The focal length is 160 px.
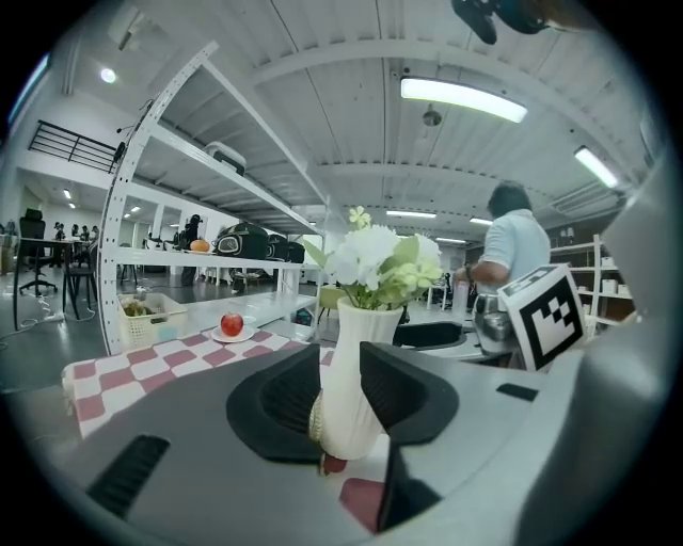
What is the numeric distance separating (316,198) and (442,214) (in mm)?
3917

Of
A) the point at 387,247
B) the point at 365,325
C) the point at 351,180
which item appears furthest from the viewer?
the point at 351,180

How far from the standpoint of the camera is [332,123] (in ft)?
5.593

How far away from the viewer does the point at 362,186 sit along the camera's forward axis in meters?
3.408

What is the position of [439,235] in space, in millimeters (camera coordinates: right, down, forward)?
(3239, -1055, 4673)

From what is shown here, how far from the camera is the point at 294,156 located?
204.8 cm

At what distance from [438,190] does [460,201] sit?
2.602 ft

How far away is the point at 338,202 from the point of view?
447.1cm

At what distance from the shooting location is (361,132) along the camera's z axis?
1.841 metres

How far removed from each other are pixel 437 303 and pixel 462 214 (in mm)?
2875

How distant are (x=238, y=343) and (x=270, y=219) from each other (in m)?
1.310

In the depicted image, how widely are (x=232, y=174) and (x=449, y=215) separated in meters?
5.126

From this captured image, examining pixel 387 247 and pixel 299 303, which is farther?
pixel 299 303

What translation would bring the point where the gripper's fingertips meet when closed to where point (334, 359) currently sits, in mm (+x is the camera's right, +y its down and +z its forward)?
(-14, 61, 73)

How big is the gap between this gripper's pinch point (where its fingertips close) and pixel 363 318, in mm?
48

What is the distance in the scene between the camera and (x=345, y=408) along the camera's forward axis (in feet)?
0.517

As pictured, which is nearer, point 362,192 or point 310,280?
point 362,192

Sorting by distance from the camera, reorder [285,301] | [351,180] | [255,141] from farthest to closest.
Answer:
1. [351,180]
2. [285,301]
3. [255,141]

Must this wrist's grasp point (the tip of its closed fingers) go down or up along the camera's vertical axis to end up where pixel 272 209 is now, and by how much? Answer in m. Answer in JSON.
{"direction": "up", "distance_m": 0.510}

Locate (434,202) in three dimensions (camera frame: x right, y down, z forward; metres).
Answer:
(2.443, -1.677, 3.588)

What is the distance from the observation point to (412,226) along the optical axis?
486.9 cm

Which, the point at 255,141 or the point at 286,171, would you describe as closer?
the point at 255,141

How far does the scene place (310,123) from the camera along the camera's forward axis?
1.708 meters

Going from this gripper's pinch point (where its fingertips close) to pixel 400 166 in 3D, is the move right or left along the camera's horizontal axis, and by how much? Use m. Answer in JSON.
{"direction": "right", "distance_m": 1.063}

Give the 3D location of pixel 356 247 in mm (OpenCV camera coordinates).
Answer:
(15, -16, 129)

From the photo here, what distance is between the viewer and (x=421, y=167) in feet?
7.707

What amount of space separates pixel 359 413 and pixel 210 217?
17.859 feet
